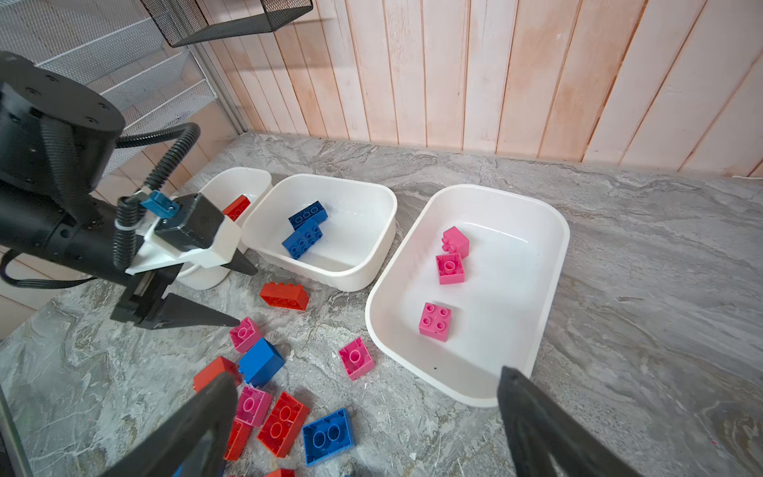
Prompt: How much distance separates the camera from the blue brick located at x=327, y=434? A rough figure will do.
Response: 27 centimetres

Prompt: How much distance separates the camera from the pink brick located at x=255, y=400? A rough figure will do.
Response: 31 centimetres

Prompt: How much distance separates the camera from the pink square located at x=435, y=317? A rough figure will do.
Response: 32 centimetres

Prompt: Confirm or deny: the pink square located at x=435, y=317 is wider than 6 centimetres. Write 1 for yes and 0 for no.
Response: 0

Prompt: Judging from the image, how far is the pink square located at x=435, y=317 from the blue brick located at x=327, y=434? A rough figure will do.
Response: 16 centimetres

